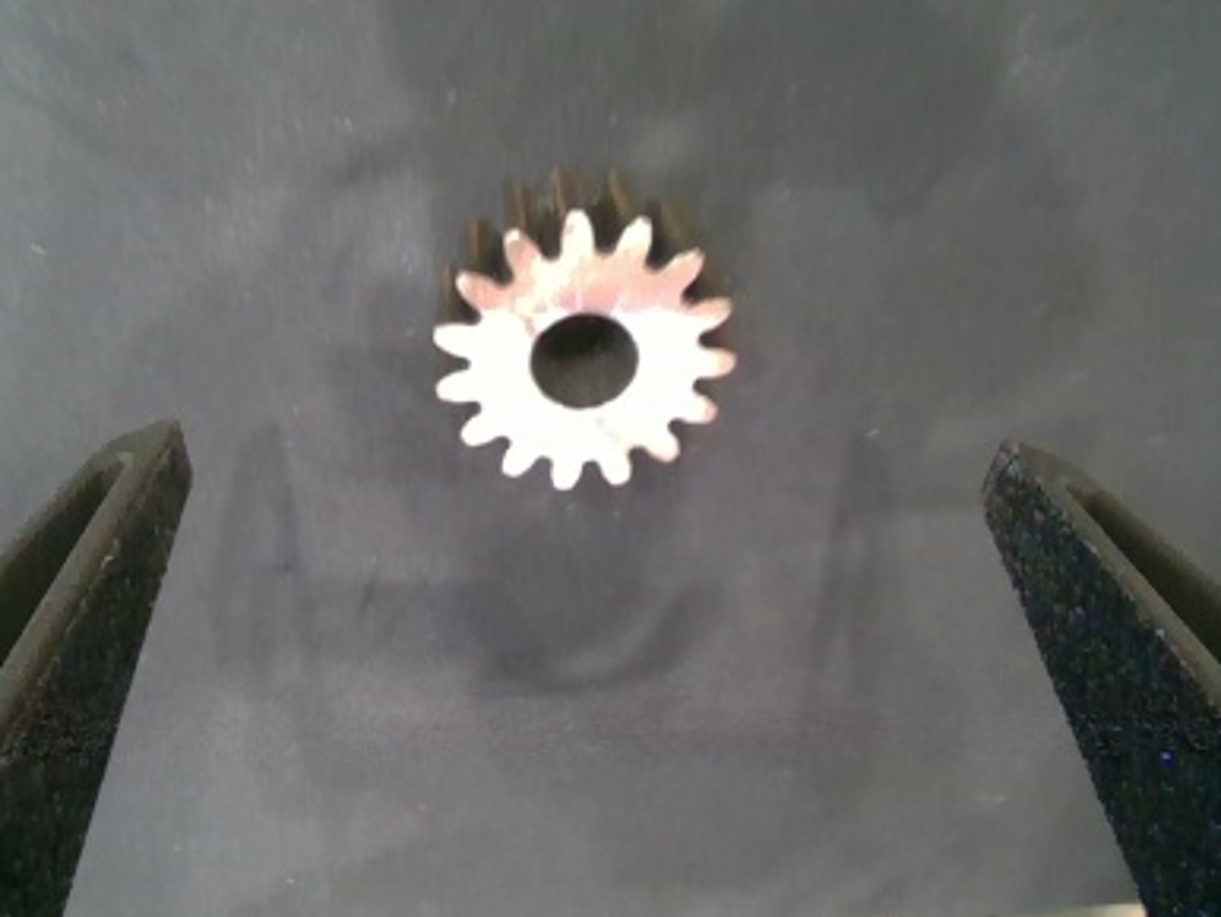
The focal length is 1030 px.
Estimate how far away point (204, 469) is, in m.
0.178
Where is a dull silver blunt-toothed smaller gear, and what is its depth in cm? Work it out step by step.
Pixel: (589, 305)
Edges: (501, 437), (661, 262)
Apparent span = √((661 − 501)² + (437 − 262)²) = 237 px
Real span ≈ 3.3 cm
Depth = focal length × real span / apparent span = 1030 × 3.3 / 237 = 14.3 cm
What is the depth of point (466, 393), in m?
0.144
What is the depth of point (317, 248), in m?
0.157
